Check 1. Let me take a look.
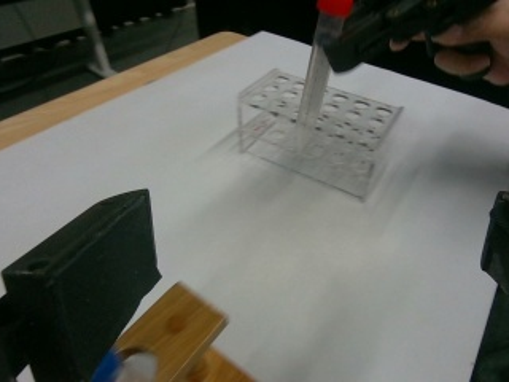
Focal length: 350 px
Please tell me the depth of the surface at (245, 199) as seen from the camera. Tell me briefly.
35.3 centimetres or so.
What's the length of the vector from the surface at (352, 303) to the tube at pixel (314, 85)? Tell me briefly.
It's about 17.0 centimetres.
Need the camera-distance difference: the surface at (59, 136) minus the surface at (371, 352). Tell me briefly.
19.5 centimetres.
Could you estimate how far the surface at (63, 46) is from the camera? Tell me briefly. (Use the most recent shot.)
About 205.2 centimetres.
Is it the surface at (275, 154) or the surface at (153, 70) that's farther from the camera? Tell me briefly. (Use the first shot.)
It would be the surface at (153, 70).
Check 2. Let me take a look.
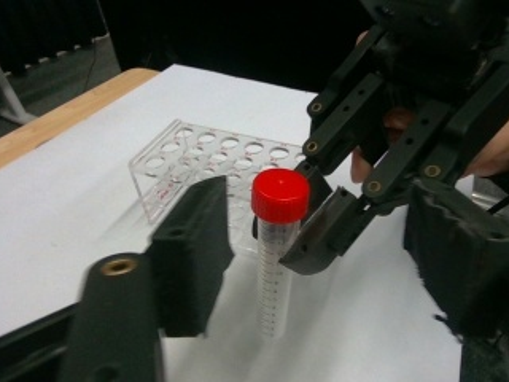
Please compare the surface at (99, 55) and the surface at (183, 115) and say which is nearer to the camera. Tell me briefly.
The surface at (183, 115) is in front.
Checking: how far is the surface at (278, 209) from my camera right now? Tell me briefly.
It's 12.5 centimetres away.
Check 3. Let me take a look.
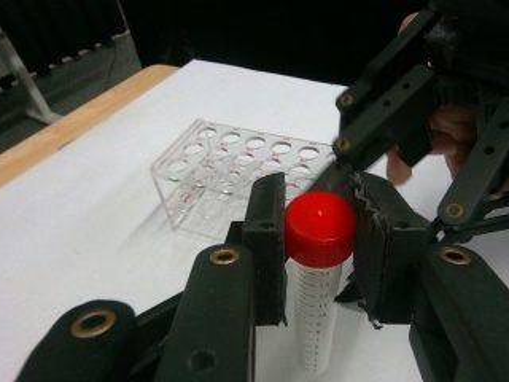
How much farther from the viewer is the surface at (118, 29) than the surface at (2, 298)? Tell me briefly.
I'd say 213.3 centimetres.
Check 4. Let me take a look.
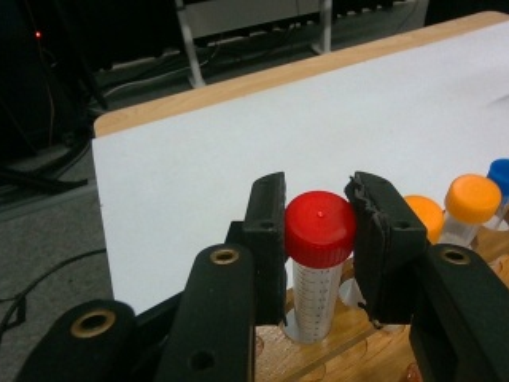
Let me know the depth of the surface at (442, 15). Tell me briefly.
140.7 centimetres or so.
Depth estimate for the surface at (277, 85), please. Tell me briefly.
Its depth is about 52.7 centimetres.
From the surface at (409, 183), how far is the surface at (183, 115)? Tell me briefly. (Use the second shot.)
My estimate is 41.2 centimetres.
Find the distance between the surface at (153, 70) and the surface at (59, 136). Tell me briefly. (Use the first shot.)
My estimate is 22.3 centimetres.
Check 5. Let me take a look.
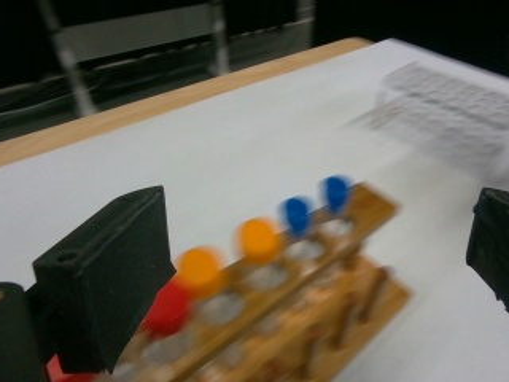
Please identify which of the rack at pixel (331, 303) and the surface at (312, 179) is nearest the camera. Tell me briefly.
It looks like the rack at pixel (331, 303) is nearer.
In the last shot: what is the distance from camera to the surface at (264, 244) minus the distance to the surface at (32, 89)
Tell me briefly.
Depth difference is -177.7 centimetres.
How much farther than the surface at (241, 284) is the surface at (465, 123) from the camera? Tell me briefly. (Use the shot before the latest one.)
Roughly 31.7 centimetres farther from the camera.
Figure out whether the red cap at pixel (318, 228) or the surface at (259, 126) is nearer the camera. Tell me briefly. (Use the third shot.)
The closer one is the red cap at pixel (318, 228).
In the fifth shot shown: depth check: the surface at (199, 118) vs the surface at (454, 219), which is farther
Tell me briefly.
The surface at (199, 118) is more distant.
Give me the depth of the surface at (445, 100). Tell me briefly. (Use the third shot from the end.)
Somewhere near 14.4 centimetres.
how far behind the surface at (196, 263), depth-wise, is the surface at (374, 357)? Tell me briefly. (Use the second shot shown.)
16.2 centimetres behind.
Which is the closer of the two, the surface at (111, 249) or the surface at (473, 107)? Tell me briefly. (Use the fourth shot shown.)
It's the surface at (111, 249).
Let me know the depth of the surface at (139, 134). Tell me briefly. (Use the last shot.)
Around 46.6 centimetres.
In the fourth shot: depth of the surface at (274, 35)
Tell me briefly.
222.3 centimetres from the camera.
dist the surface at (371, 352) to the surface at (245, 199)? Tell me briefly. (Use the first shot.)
My estimate is 18.1 centimetres.
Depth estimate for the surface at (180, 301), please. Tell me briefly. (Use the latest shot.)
I'd say 14.5 centimetres.
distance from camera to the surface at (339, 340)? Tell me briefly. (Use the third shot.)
23.9 centimetres, roughly.
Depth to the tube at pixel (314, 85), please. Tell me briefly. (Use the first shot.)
Depth: 24.2 centimetres.
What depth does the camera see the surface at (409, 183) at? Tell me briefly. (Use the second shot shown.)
It's roughly 13.2 centimetres from the lens.
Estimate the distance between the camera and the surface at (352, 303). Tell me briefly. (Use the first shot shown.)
Depth: 26.8 centimetres.
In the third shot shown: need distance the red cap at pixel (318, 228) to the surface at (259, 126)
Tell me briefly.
Approximately 36.6 centimetres.
